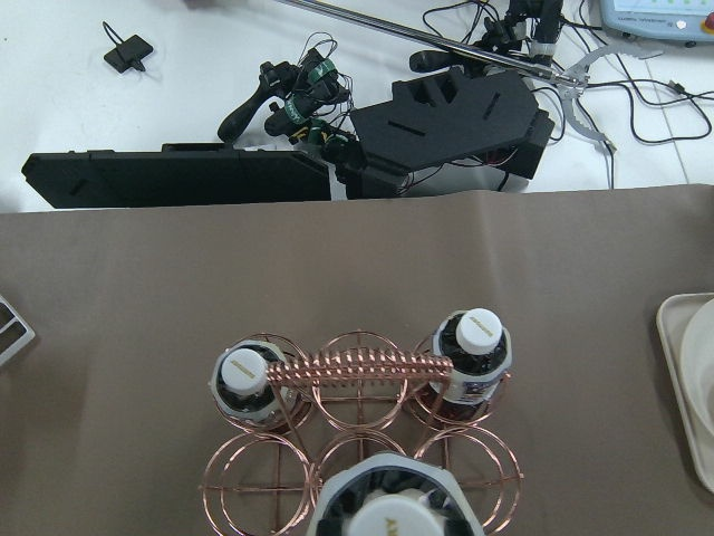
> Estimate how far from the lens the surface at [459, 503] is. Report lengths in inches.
It's about 8.3 inches away.
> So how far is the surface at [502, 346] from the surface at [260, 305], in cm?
Roughly 30.9 centimeters in a straight line.
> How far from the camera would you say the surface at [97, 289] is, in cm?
I'd estimate 61.6 centimeters.
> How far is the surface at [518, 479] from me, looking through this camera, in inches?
I'd say 20.7 inches.
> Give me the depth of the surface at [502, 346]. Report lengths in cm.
That's 39.3 centimeters.
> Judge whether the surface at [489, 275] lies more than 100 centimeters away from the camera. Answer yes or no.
No.
